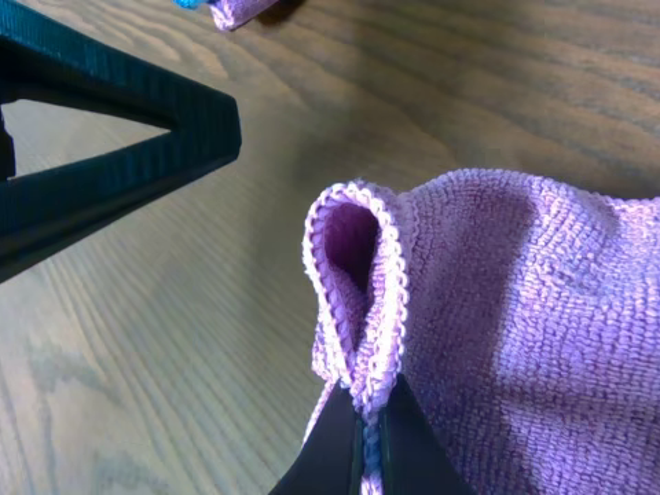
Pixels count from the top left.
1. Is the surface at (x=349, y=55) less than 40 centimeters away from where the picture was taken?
Yes
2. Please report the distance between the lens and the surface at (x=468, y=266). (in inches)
Approx. 4.8 inches
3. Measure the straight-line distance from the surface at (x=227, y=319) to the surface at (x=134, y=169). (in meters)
Approx. 0.122 meters
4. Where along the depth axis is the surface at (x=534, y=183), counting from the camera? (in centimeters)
Approx. 12.0 centimeters
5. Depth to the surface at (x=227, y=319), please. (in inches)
Approx. 8.4 inches
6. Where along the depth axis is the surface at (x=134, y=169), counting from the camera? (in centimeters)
Approx. 10.4 centimeters
